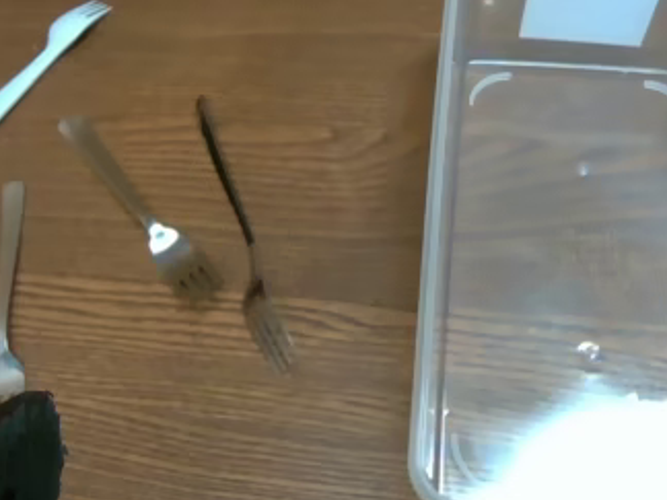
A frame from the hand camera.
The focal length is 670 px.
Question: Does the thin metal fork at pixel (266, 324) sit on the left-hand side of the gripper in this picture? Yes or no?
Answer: Yes.

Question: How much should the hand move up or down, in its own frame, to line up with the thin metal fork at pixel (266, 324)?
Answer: Down 0.159 meters.

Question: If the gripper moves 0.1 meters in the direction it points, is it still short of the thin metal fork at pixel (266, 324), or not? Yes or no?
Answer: Yes.

